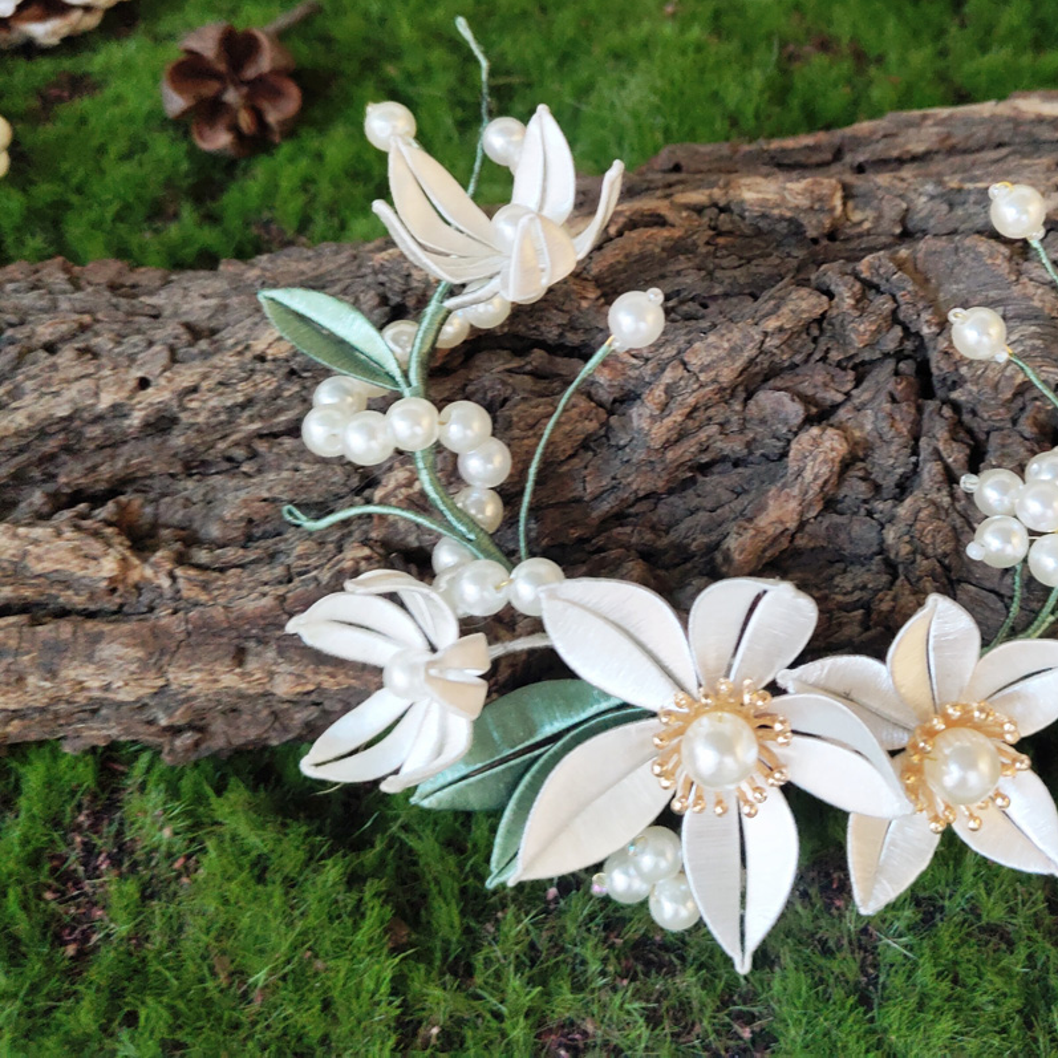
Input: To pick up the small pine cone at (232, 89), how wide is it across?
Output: Something like 2.5 cm.
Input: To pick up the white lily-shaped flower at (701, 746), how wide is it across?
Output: Something like 4.8 cm.
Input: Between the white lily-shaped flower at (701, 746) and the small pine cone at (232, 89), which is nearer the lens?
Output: The white lily-shaped flower is the nearer one.
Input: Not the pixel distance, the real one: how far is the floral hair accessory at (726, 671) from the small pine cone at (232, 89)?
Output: About 15.6 cm, straight-line.
